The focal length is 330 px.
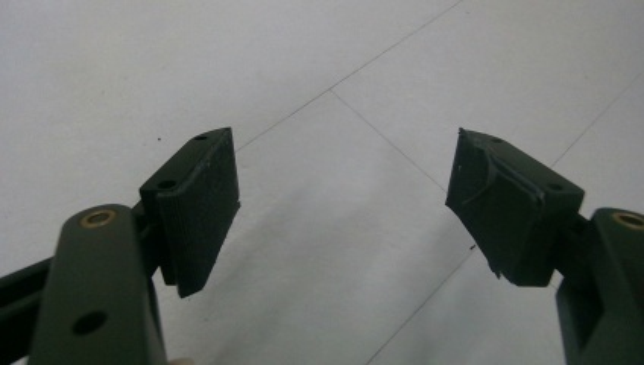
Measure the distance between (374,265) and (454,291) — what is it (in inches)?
1.15

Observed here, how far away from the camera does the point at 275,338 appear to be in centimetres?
10.8

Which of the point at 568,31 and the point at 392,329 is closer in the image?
the point at 392,329

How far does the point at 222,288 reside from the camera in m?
0.115

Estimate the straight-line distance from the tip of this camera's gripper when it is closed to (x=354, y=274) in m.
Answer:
0.039

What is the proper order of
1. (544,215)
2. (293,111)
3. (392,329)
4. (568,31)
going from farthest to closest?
(568,31), (293,111), (392,329), (544,215)

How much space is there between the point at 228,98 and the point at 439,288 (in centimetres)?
12.0

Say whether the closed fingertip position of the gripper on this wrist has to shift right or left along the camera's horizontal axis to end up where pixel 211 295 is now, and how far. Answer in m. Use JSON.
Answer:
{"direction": "left", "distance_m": 0.043}

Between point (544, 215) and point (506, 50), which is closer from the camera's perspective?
point (544, 215)

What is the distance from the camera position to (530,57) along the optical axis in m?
0.166

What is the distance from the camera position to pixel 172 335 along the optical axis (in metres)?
0.108

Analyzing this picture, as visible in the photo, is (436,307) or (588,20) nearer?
(436,307)

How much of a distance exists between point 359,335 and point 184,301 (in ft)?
0.198

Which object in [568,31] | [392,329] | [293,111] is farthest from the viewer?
[568,31]

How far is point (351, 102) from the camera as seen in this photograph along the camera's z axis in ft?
0.502

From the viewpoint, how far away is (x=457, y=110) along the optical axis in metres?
0.151

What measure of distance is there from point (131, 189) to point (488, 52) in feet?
0.588

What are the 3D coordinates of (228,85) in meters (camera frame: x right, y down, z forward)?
(-0.045, -0.046, 0.157)

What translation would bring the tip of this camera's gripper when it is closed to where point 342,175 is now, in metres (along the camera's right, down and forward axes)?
(0.004, 0.002, 0.028)

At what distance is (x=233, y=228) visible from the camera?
125 mm

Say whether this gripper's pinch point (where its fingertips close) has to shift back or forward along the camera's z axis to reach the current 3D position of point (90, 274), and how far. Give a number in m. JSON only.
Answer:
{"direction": "back", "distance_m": 0.052}

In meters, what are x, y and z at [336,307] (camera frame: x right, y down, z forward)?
(0.005, 0.043, 0.112)

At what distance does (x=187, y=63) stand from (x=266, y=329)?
130 millimetres

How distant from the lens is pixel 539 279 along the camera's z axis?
0.271 feet

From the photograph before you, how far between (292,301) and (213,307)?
0.027 m

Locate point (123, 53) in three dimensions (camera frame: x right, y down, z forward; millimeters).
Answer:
(-101, -65, 166)

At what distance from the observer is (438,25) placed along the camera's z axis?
0.177 meters
